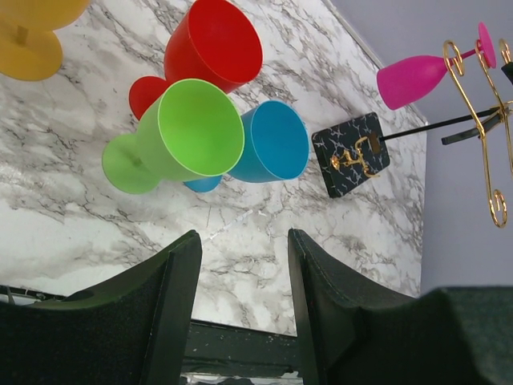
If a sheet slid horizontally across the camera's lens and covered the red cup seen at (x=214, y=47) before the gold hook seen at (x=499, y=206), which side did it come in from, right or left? Left
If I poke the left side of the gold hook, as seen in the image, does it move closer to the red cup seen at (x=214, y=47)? No
